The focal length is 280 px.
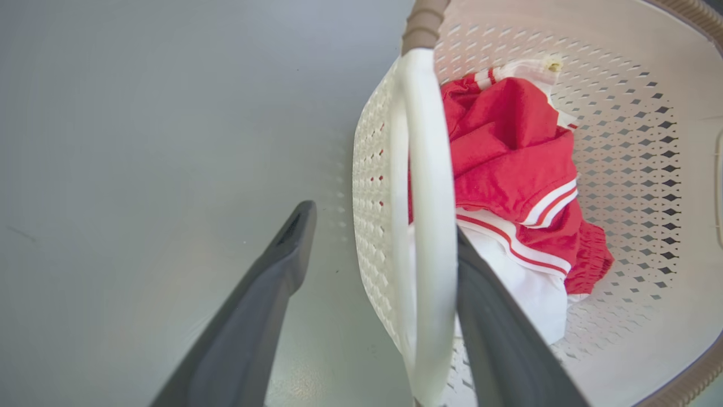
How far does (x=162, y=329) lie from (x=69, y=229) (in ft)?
0.30

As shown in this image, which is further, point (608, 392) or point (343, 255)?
point (343, 255)

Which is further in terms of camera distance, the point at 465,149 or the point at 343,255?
the point at 343,255

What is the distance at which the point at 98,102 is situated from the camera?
176mm

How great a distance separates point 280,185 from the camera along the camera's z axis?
0.22m

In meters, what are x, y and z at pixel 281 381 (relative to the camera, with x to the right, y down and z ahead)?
(-0.065, 0.154, 0.223)

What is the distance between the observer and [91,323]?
0.18 meters

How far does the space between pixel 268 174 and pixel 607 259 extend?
280 mm

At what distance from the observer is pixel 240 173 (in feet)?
0.69

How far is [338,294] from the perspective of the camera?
23.6 centimetres

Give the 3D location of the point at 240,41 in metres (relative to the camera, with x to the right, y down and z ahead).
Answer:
(-0.091, -0.116, 0.206)

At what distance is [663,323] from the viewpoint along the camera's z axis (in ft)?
0.61

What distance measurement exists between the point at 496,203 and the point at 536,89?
0.09 meters

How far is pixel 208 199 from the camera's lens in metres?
0.20

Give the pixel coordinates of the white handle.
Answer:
(430, 226)

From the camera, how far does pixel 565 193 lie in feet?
0.61

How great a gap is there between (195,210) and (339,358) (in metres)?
0.17
